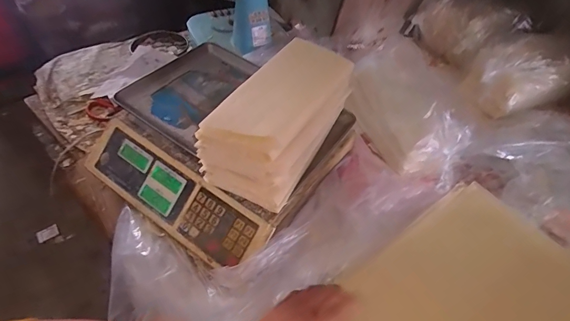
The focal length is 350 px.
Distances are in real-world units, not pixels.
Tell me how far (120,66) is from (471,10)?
0.82 m

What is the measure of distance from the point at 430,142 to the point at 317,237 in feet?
0.82

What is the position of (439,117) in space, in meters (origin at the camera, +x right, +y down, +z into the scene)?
(0.257, -0.071, 0.581)

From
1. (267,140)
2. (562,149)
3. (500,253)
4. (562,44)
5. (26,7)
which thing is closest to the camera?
(267,140)

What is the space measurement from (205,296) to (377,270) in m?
0.31

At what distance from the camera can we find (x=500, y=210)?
0.59 metres

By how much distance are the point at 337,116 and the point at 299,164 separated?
0.445ft

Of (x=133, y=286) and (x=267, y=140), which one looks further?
(x=133, y=286)

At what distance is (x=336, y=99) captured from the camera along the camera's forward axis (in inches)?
20.95

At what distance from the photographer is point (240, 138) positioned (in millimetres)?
403

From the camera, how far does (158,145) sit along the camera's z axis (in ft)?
1.78

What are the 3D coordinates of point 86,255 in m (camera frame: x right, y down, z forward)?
(-0.587, 0.281, 1.033)

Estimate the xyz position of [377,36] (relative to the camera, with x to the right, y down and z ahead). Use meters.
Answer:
(0.241, -0.321, 0.907)

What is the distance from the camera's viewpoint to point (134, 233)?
48.9cm

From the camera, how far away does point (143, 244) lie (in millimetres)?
478

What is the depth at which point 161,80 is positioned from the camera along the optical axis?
23.52 inches

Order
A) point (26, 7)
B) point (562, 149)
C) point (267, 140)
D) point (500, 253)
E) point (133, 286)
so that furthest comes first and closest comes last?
point (26, 7) → point (562, 149) → point (500, 253) → point (133, 286) → point (267, 140)

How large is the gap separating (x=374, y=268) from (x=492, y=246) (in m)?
0.20

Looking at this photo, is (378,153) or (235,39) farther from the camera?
(235,39)

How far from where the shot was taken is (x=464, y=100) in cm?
75.9

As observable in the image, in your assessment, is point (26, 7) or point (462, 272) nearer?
point (462, 272)

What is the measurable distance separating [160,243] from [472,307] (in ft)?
1.66

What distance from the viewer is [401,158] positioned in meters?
0.61
